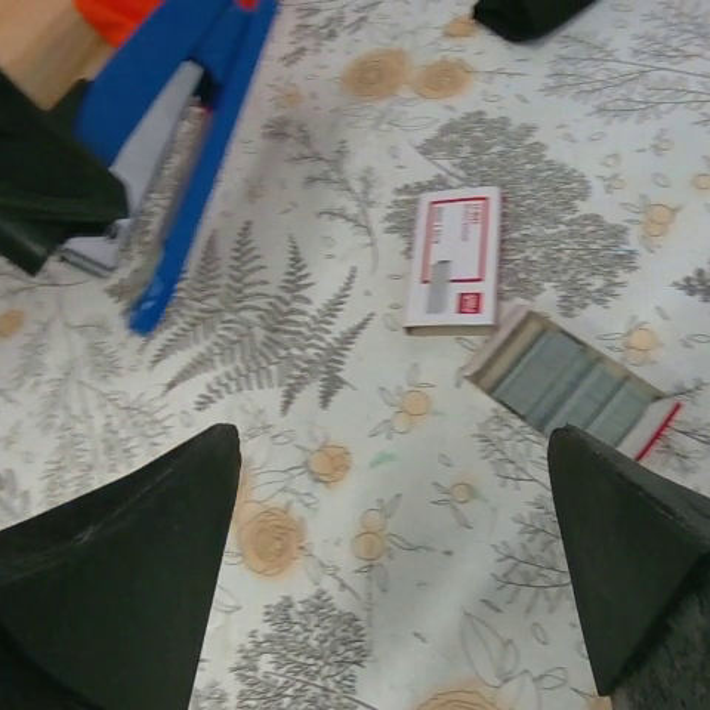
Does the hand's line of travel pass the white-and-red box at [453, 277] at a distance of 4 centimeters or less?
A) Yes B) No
B

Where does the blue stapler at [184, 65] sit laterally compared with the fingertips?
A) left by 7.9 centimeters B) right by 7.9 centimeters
A

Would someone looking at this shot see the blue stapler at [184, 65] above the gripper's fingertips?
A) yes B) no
A

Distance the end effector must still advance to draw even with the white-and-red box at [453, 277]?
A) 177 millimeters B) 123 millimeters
B

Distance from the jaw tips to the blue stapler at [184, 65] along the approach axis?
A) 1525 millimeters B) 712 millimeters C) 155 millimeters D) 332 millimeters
C

